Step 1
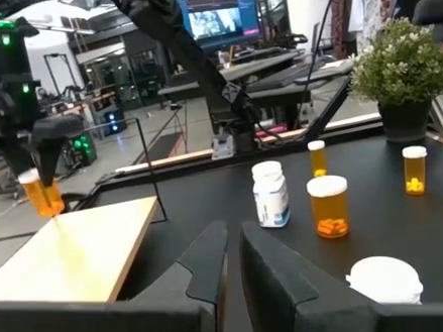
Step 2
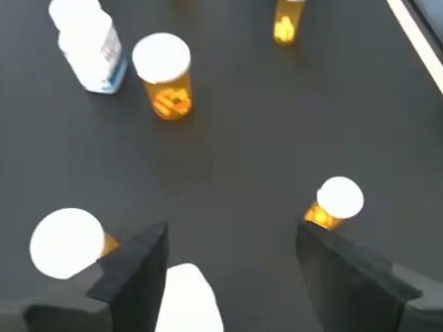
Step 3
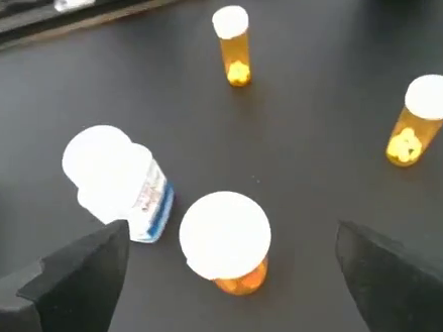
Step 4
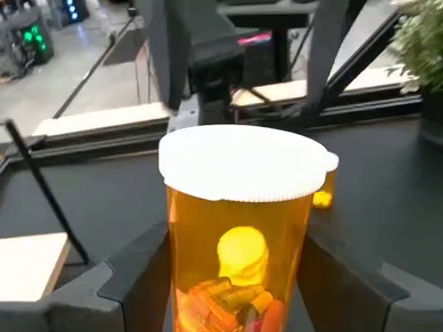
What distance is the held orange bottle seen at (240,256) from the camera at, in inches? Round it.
3 inches
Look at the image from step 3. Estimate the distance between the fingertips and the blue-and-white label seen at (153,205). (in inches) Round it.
5 inches
